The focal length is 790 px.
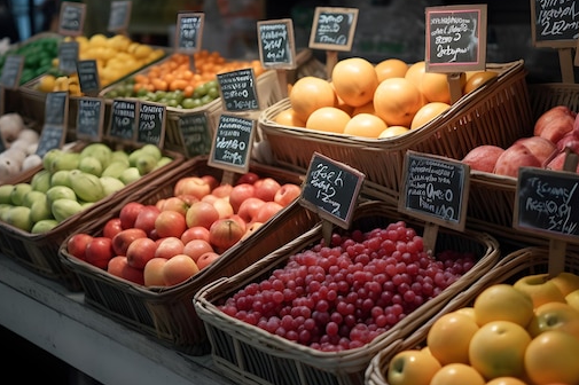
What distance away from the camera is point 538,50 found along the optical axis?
3856mm

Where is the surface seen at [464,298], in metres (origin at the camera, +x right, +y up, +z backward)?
(0.33, -0.20, -1.46)

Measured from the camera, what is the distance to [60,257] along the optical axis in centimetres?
212

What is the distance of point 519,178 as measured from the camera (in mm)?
1455

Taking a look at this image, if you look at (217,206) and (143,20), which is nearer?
(217,206)

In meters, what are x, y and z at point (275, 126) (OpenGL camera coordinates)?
(-0.04, 0.18, -2.13)

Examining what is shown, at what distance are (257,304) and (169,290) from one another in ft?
0.88

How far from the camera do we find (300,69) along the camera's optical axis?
110 inches

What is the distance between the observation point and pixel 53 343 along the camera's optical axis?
2.20 meters

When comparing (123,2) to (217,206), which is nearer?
(217,206)

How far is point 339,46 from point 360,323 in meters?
1.06

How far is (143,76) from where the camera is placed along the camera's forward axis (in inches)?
124

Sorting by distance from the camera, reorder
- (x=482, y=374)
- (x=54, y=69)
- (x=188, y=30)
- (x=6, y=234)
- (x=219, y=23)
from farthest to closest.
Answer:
(x=219, y=23) → (x=54, y=69) → (x=188, y=30) → (x=6, y=234) → (x=482, y=374)

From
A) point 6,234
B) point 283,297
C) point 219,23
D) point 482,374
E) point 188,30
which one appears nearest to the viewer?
point 482,374

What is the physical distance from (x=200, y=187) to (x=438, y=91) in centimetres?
74

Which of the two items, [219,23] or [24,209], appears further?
[219,23]

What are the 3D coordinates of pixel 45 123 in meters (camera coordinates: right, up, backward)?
(-0.96, 0.27, -3.10)

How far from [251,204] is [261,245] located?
20cm

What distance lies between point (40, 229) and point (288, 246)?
899 mm

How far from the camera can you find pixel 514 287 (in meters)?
1.42

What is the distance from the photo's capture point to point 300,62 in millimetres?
2788

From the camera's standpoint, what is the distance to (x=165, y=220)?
2.06 meters

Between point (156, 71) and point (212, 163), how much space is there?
0.91m
